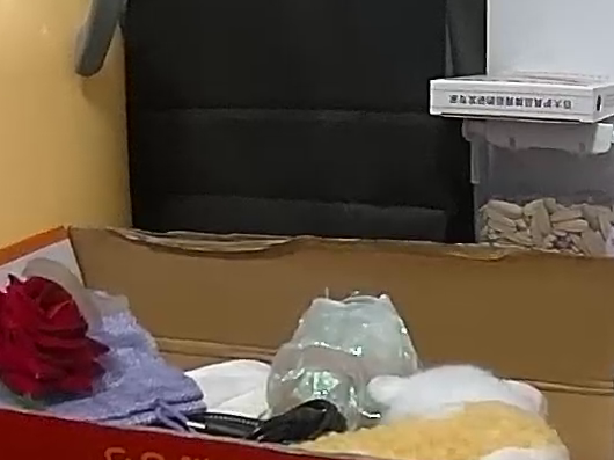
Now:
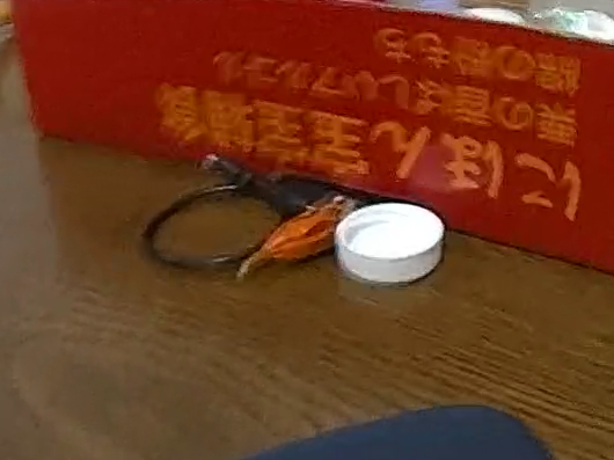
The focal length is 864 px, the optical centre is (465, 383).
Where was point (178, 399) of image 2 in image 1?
out of view
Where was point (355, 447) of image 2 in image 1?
out of view
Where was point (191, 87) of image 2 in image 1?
out of view
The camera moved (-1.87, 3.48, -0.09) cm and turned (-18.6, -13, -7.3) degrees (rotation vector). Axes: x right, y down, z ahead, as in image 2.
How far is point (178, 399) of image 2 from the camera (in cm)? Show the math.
Match in image 1: out of view, so can't triangulate
Depth by eye ≈ 20.6 cm
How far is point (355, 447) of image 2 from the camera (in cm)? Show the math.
Match in image 1: out of view, so can't triangulate
Depth by eye ≈ 14.7 cm
